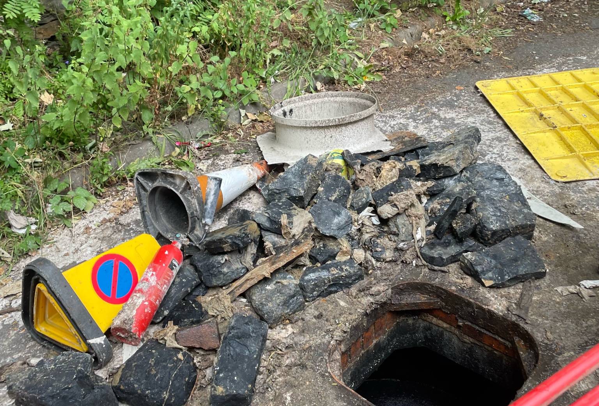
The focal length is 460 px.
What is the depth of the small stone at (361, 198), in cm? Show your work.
Edges: (369, 187), (350, 208)
Actual size ≈ 19.5 cm
Apparent size = √((369 − 350)² + (208 − 187)²) = 28 px
Distance from the camera = focal length × actual size / apparent size = 460 × 19.5 / 28 = 320.4 cm
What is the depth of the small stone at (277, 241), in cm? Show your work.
Edges: (263, 242), (290, 242)
Actual size ≈ 16.6 cm
Apparent size = 290 − 263 = 27 px
Distance from the camera = focal length × actual size / apparent size = 460 × 16.6 / 27 = 282.8 cm
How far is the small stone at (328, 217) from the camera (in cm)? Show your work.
Edges: (313, 219), (352, 219)
Actual size ≈ 25.3 cm
Apparent size = 352 − 313 = 39 px
Distance from the camera = focal length × actual size / apparent size = 460 × 25.3 / 39 = 298.4 cm
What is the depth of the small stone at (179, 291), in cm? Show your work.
Edges: (189, 260), (155, 323)
Actual size ≈ 41.5 cm
Apparent size = √((189 − 155)² + (323 − 260)²) = 72 px
Distance from the camera = focal length × actual size / apparent size = 460 × 41.5 / 72 = 265.1 cm
